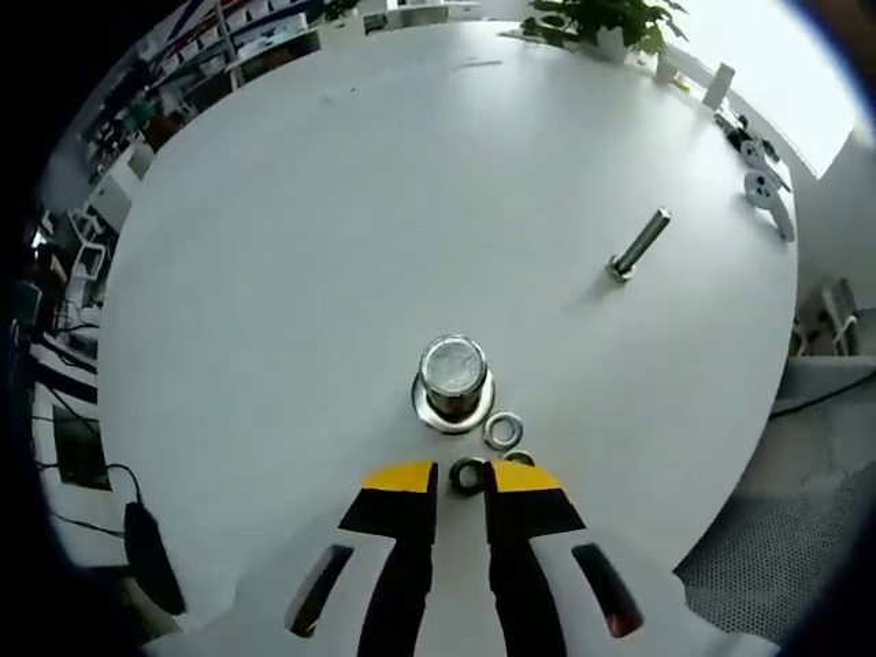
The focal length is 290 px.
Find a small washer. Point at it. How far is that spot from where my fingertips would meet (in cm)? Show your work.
Where the fingertips would meet: pixel (450, 446), depth ≈ 12.4 cm
Small washer: pixel (500, 445), depth ≈ 13.3 cm
Ahead = object depth - fingertip depth = 13.3 - 12.4 = 0.9 cm
Right of the fingertips ≈ 2.4 cm
Down from the fingertips ≈ 0.3 cm
Straight-line distance = √(ahead² + right² + down²) = √(0.9² + 2.4² + 0.3²) = 2.6 cm
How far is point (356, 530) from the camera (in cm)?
6.1
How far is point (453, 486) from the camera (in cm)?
12.6
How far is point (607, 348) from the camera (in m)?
0.151
